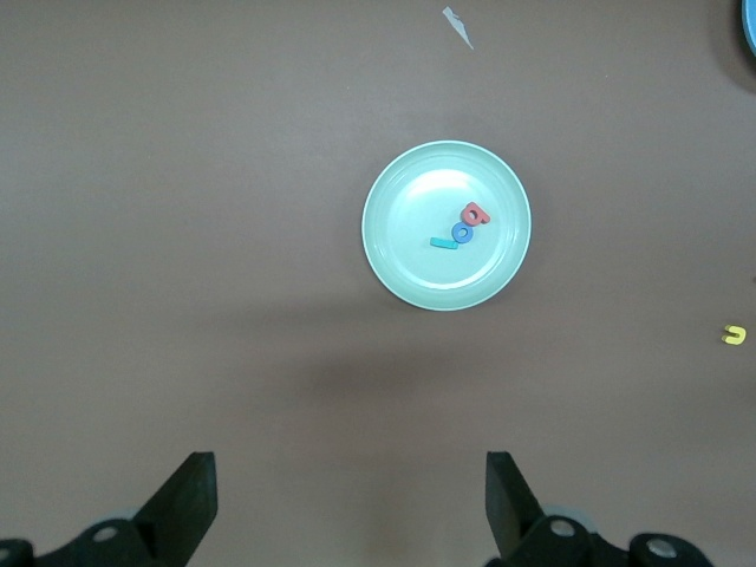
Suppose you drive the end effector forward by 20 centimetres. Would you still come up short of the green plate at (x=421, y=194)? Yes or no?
Yes
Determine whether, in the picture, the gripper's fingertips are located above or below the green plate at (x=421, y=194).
The gripper's fingertips appear below the green plate at (x=421, y=194) in the picture.
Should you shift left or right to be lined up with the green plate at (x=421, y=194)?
Should be right.
